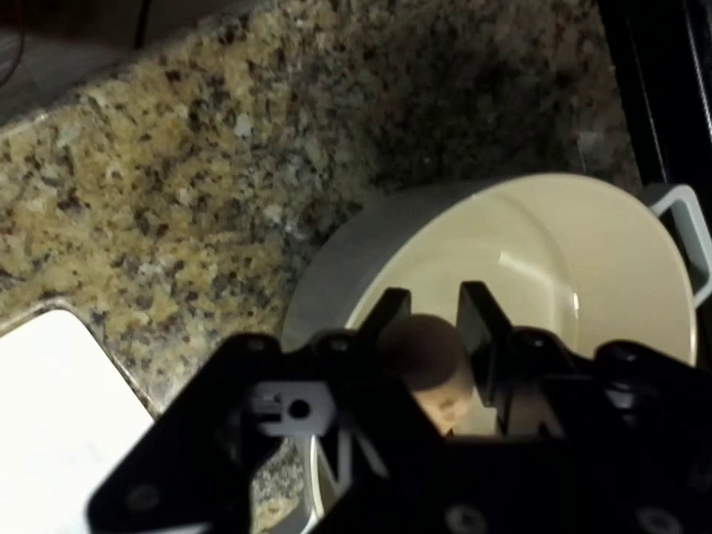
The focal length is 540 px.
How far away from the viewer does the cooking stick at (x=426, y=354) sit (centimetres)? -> 13.2
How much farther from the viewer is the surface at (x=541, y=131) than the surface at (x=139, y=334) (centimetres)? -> 8.1
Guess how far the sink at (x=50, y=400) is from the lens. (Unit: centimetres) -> 29.9
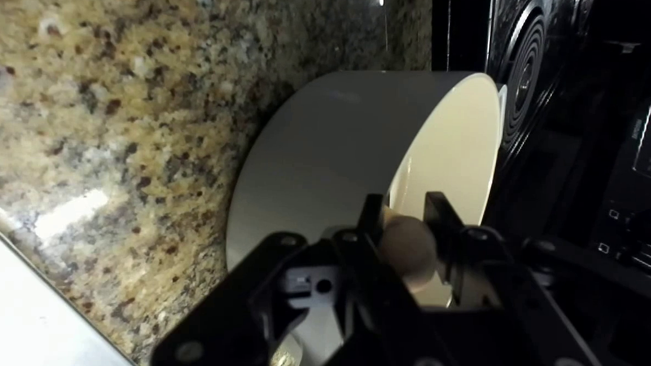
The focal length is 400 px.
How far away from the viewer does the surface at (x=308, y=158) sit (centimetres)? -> 22.3
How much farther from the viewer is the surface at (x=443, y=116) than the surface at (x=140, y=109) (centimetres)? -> 15.3
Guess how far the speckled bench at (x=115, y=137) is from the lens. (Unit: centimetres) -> 18.9
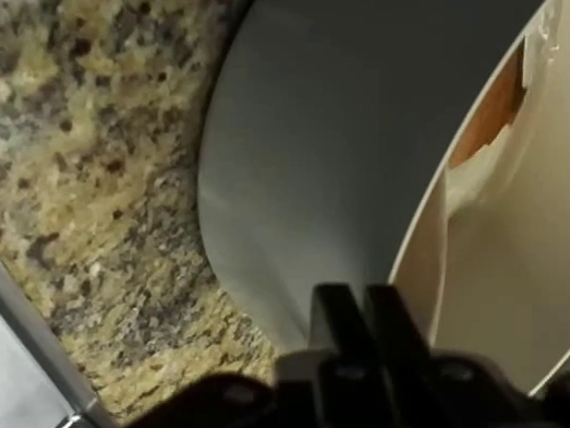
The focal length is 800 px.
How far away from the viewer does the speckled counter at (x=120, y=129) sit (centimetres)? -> 28.0
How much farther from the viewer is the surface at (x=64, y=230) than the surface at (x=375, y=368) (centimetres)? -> 15.4
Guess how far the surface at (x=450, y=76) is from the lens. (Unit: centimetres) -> 22.8
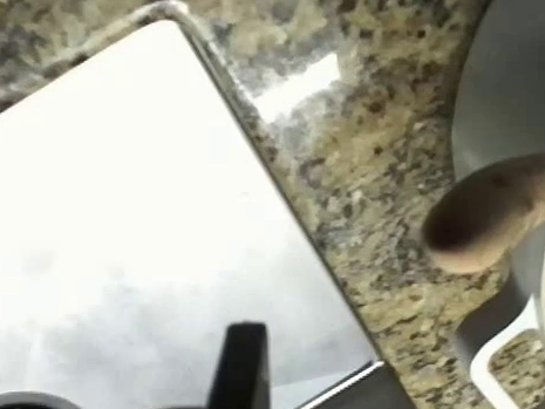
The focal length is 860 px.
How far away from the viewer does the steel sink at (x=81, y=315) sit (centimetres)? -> 57.2
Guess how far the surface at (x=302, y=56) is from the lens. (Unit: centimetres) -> 35.1
